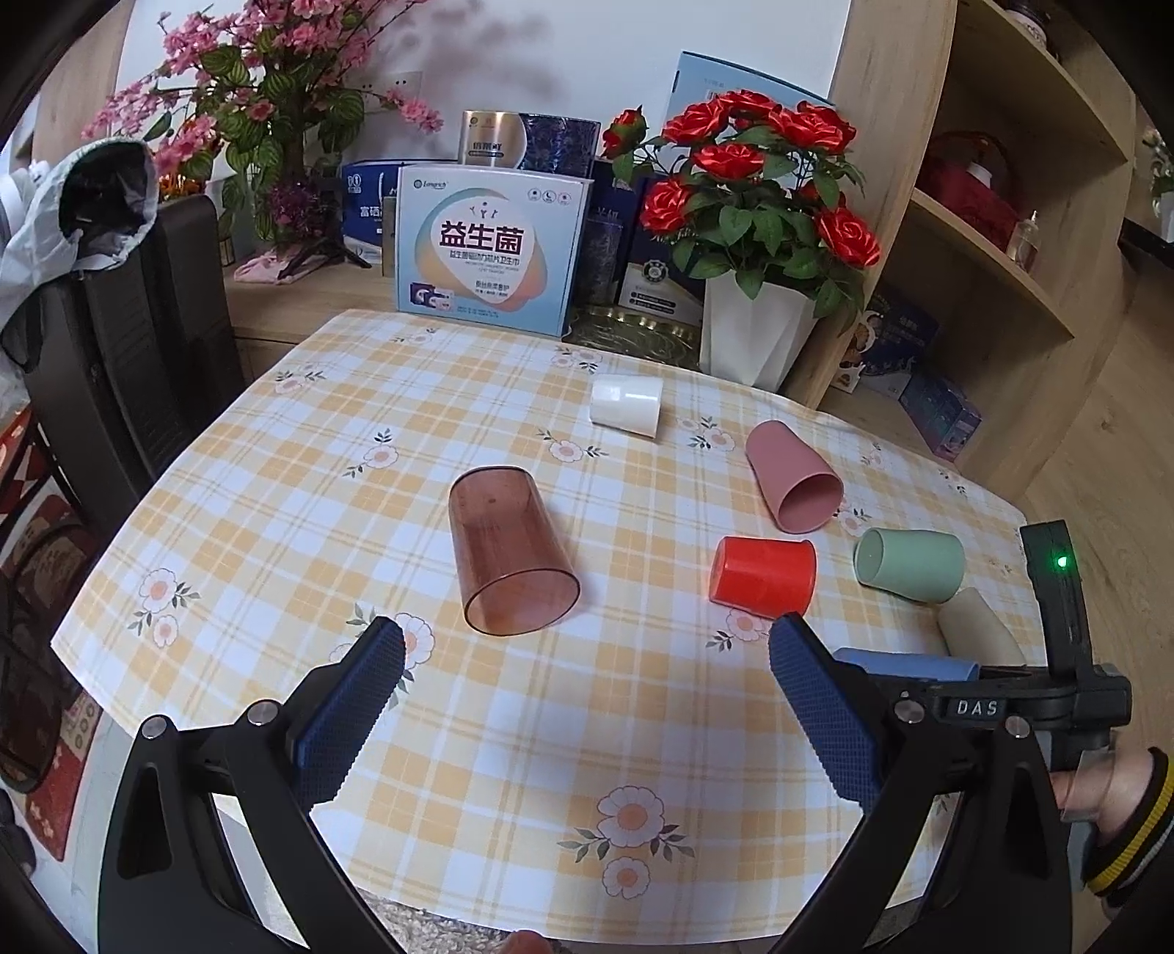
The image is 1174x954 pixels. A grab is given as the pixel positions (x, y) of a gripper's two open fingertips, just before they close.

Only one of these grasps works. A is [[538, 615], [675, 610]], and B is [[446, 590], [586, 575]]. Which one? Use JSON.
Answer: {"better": "B", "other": "finger_hits_object"}

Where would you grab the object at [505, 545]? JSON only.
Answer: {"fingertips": [[438, 553], [565, 537]]}

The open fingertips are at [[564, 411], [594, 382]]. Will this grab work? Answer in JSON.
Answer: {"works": false, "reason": "slips"}

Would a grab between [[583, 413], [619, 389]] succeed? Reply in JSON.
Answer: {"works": true}

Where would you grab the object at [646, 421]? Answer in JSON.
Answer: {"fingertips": [[585, 390], [663, 417]]}

